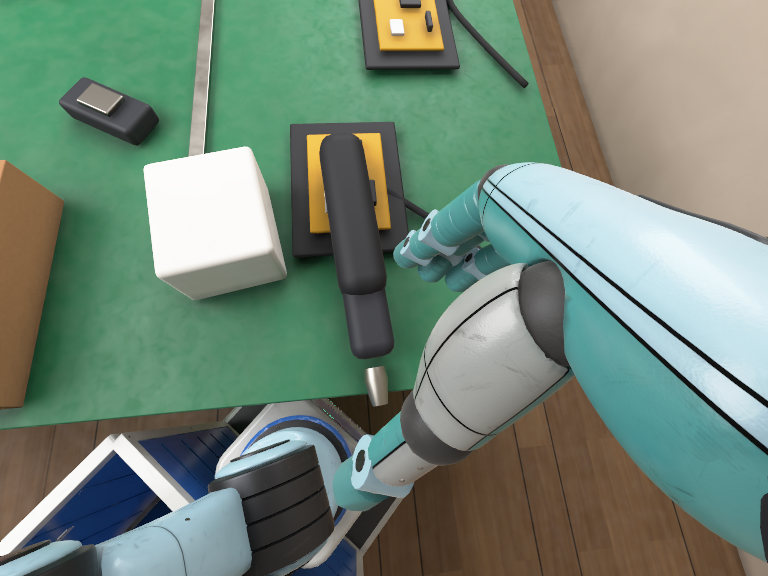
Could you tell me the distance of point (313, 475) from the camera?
429 mm

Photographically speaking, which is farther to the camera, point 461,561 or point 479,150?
point 461,561

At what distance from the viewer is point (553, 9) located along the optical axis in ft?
6.611

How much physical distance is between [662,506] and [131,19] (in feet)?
6.970

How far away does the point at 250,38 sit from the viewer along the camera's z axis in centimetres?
83.1

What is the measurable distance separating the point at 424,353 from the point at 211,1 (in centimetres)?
109.5

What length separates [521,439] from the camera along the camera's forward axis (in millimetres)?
1284

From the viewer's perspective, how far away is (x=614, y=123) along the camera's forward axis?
64.40 inches

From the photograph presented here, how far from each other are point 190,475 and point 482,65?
3.536ft

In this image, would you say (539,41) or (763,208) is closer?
(763,208)

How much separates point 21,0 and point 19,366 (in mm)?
861

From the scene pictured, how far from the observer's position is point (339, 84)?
80.8 centimetres

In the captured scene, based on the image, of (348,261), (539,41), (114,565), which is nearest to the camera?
(114,565)

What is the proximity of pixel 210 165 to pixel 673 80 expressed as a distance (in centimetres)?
166.8

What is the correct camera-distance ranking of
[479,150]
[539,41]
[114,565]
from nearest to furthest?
1. [114,565]
2. [479,150]
3. [539,41]

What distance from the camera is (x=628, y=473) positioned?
1275 millimetres

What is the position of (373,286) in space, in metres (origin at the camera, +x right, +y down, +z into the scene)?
(-0.016, -0.002, 0.558)

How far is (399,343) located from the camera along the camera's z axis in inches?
24.97

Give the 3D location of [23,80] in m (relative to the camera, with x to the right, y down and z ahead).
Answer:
(-0.755, -0.435, 0.748)

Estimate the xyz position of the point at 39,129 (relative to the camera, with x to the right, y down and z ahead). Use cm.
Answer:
(-69.0, -31.7, 71.5)

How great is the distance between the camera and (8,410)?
556mm

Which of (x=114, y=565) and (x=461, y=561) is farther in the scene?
(x=461, y=561)

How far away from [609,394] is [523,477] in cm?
141.6
